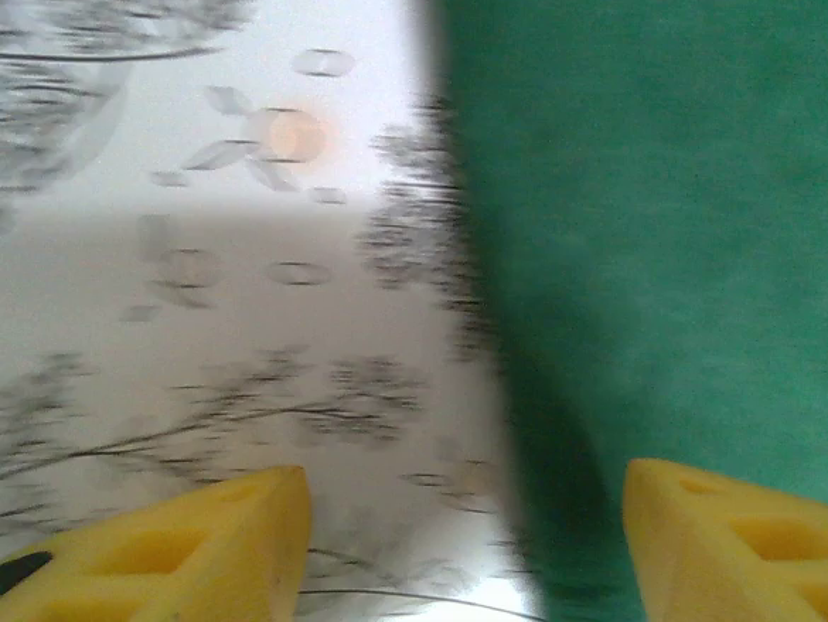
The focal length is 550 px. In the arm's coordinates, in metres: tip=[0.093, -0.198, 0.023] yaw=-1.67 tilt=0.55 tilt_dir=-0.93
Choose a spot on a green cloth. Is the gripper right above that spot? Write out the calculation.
Green cloth: pixel (684, 108)
Going straight down, the gripper lands at: (442, 459)
Gap right in the image ≈ 0.050 m
Gap up in the image ≈ 0.067 m
Image right, in the arm's axes = (cos(yaw), sin(yaw)) = (cos(-1.67), sin(-1.67)) = (-0.099, -0.995)
Image up, in the arm's axes = (-sin(yaw), cos(yaw)) = (0.995, -0.099)
Move = gap right × image right + gap up × image up = 0.050 × (-0.099, -0.995) + 0.067 × (0.995, -0.099) = (0.062, -0.056) m
New position = tip + move = (0.093, -0.198) + (0.062, -0.056) = (0.155, -0.254) m
Length of the move = √(0.062² + (-0.056)²) = 0.084 m
Lined up (within 0.02 m)? 0.084 ≥ 0.02, so no
